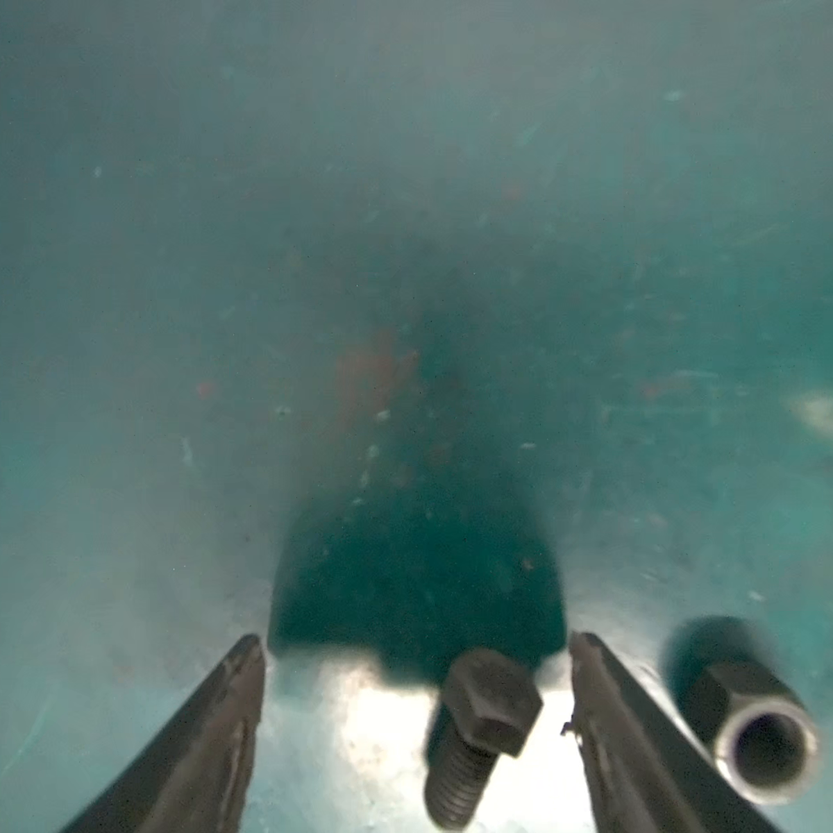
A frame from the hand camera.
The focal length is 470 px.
With respect to the gripper, is the black bolt seen at x=477, y=727 located on the left or on the right?
Answer:
right
